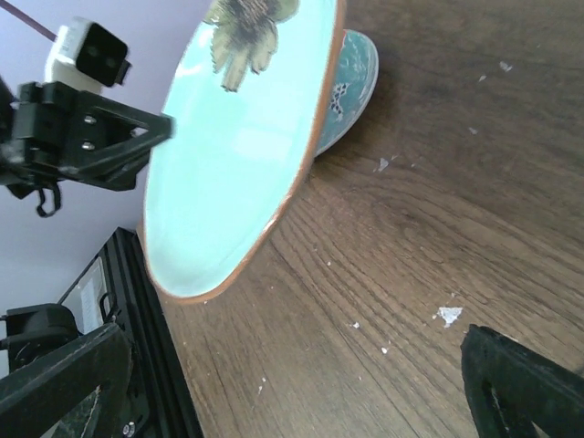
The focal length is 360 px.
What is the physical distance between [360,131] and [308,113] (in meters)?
0.302

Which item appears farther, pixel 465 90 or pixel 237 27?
pixel 465 90

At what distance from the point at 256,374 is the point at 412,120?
30.2 centimetres

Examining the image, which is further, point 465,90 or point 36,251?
point 36,251

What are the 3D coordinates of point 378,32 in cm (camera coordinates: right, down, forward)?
(11.5, -24.4, 46.3)

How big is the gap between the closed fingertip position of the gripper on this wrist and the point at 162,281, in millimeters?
121

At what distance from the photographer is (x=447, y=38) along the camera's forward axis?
38.4 centimetres

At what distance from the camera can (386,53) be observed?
1.428 feet

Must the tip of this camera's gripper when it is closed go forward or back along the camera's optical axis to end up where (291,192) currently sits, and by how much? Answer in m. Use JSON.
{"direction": "forward", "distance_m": 0.026}

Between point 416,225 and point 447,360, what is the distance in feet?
0.372

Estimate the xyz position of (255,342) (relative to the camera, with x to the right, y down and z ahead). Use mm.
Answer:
(-37, 129, 370)

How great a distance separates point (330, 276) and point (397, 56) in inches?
10.83

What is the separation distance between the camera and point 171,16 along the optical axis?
57.1 centimetres

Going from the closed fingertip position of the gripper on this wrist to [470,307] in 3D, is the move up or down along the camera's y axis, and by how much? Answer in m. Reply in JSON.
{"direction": "down", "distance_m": 0.031}

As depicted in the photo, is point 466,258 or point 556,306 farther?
point 466,258

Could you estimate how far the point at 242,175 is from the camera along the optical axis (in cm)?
18.5

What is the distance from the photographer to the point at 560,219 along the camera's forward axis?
0.816ft

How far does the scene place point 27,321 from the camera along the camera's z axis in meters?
0.391

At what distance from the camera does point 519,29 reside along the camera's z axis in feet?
1.099

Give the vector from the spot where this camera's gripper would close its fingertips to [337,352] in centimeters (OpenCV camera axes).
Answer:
(3.9, 8.2, 21.4)

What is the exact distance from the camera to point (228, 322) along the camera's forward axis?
16.00 inches

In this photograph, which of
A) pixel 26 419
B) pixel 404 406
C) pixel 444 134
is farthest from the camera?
pixel 444 134

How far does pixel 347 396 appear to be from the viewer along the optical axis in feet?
0.945

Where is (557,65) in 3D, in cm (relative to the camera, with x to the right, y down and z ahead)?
(22.6, -13.0, 29.8)

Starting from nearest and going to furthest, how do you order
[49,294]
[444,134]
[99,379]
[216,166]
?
[99,379] → [216,166] → [444,134] → [49,294]

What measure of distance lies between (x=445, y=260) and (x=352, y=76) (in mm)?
260

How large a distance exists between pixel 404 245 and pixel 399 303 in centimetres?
5.1
